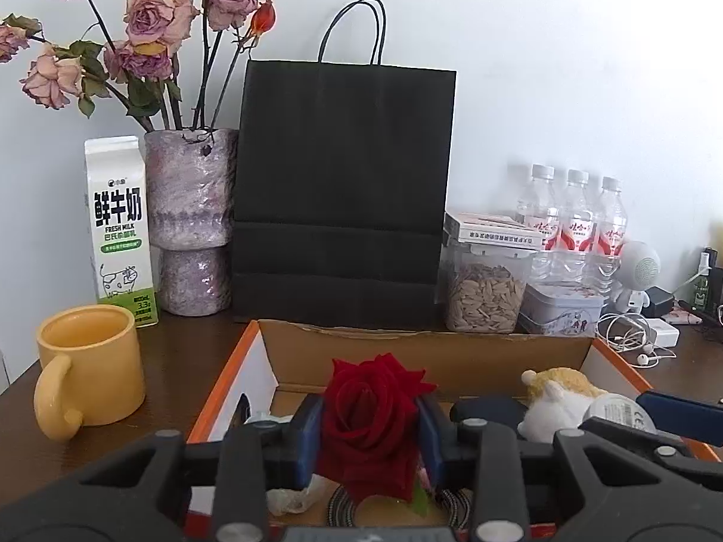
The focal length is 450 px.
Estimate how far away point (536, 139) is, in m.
0.611
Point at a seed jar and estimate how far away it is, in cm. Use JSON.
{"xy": [484, 284], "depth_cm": 55.0}
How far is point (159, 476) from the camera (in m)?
0.073
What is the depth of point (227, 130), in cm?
49.9
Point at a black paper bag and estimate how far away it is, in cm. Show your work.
Position in the image: (343, 196)
Opposite edges: (238, 151), (447, 170)
Span in the image = sqrt((447 - 238)**2 + (170 - 151)**2) = 210 px
Physical span ~ 24.8 cm
Depth = focal length * physical span / span in the image = 450 * 24.8 / 210 = 53.1 cm
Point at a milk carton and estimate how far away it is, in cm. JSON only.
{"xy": [120, 231], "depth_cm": 45.5}
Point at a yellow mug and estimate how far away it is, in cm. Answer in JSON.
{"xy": [87, 373], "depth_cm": 29.9}
